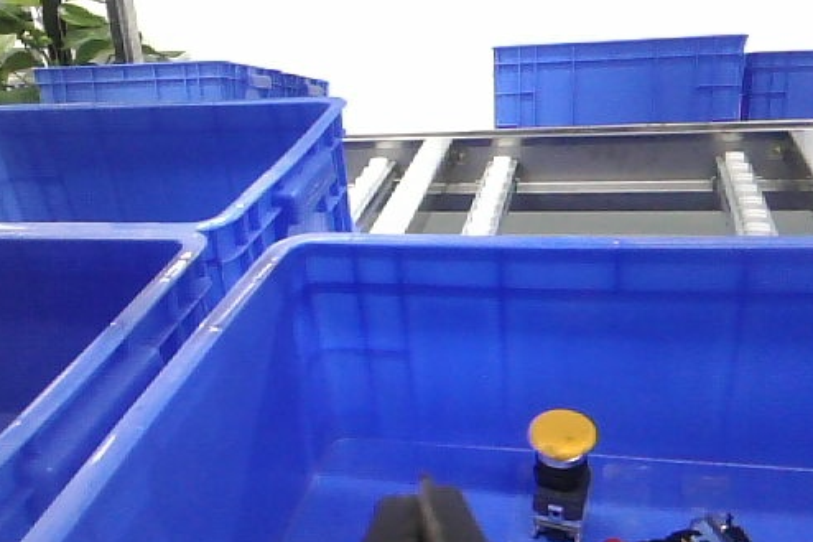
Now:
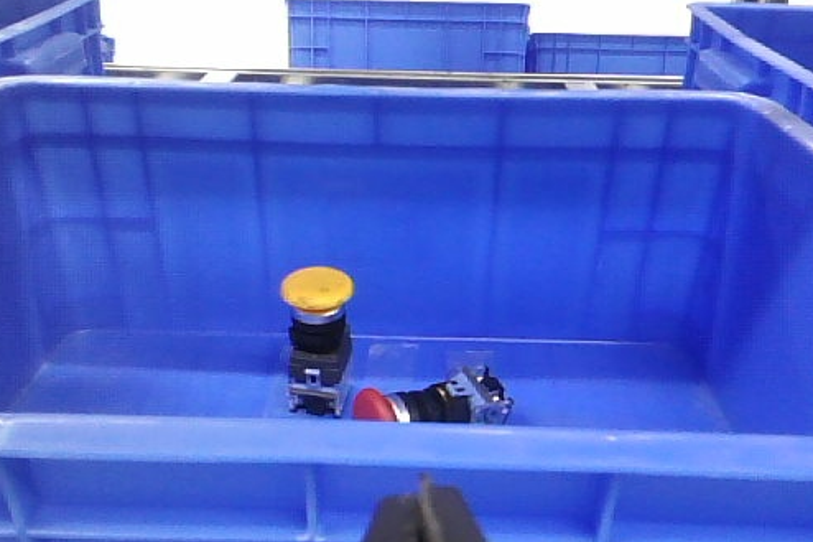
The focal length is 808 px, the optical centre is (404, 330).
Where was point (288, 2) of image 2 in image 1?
[495, 50]
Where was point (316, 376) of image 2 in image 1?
[559, 512]
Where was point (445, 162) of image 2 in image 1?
[685, 305]
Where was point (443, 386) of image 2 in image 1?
[687, 537]
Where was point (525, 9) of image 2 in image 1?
[743, 39]
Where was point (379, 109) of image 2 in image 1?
[620, 260]
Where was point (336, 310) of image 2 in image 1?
[580, 456]
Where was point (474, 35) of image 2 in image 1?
[686, 70]
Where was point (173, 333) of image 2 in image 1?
[420, 444]
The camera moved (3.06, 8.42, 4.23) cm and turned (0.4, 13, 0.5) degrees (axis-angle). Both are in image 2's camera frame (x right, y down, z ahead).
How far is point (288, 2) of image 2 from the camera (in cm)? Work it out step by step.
Same point in image 1: (495, 50)
Lens distortion: small
Corrected for the turn = (495, 50) rotated by (-0.4, -13, -0.5) degrees = (308, 56)
Disparity in y = 56 − 2 = 54 px
Pixels from centre = 56 − 330 = -274 px
Depth = (focal length × move down − pixels from centre × move ahead) / disparity = (808 × 8.42 − (-274) × 4.23) / 54 = (6803.36 − (-1159.02)) / 54 = 7962.38 / 54 = 147.5 cm
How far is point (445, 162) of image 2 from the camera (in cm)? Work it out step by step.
Same point in image 1: (685, 305)
Lens distortion: small
Corrected for the turn = (685, 305) rotated by (-0.4, -13, -0.5) degrees = (491, 310)
Disparity in y = 310 − 162 = 148 px
Pixels from centre = 310 − 330 = -20 px
Depth = (focal length × move down − pixels from centre × move ahead) / disparity = (808 × 8.42 − (-20) × 4.23) / 148 = (6803.36 − (-84.6)) / 148 = 6887.96 / 148 = 46.5 cm
